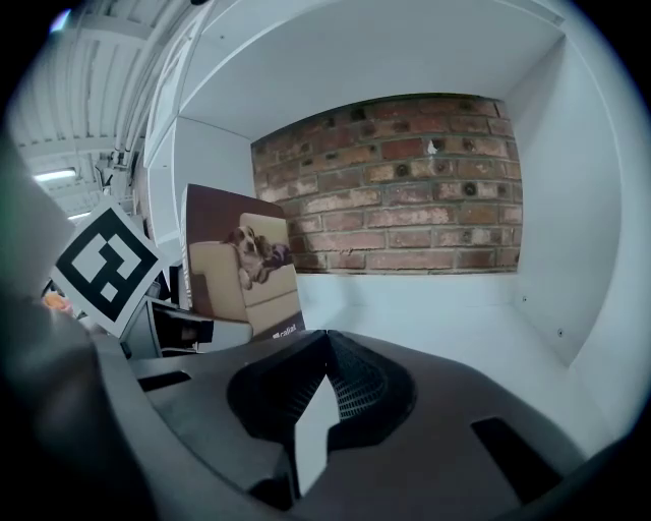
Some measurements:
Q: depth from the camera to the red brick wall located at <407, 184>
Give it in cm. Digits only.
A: 34
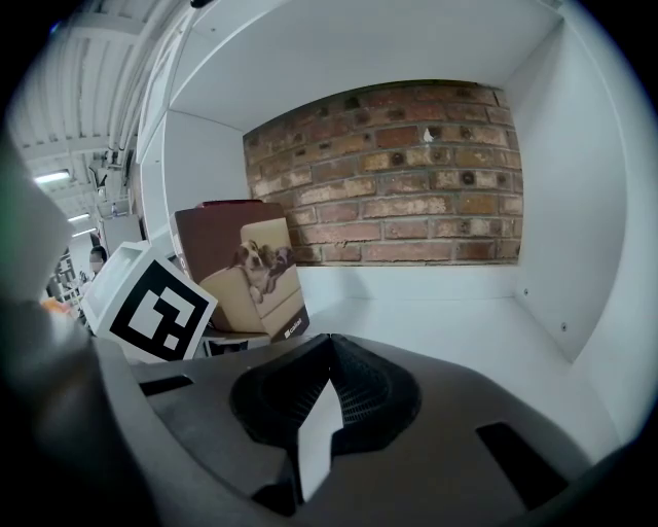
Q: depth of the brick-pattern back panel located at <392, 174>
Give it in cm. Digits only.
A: 34
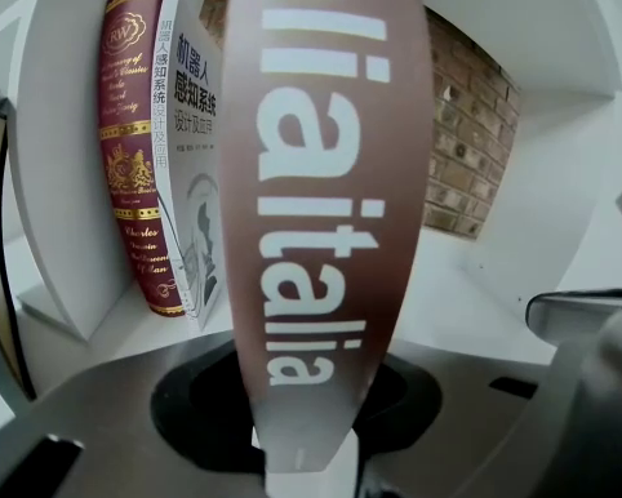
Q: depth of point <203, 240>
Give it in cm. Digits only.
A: 16
